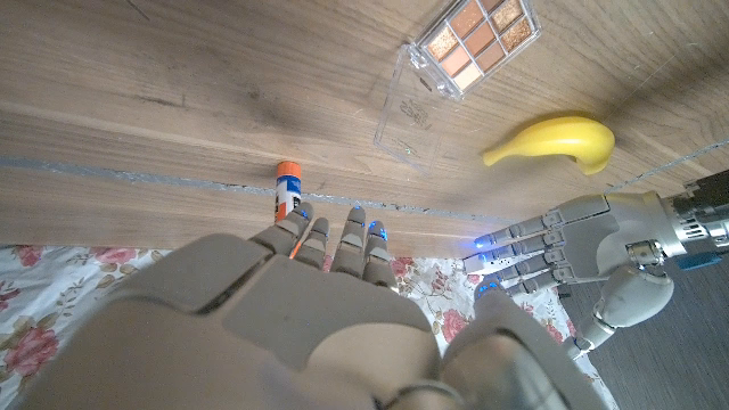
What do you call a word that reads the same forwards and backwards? A palindrome
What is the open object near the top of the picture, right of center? It is a makeup palette with a clear lid and pans in brown, orange and gold shades.
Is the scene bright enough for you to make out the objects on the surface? Yes, it's well lit.
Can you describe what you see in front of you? I see a wooden surface holding an open makeup palette, a yellow banana-shaped object and a glue stick with an orange cap. Two grey robotic hands with small blue lights are reaching in from the bottom and the right. Below the wood there is a white cloth with pink flowers, and a dark grey floor shows in the lower right corner.
Can you tell me which is farther away, pixel 557,264 or pixel 71,161? pixel 557,264
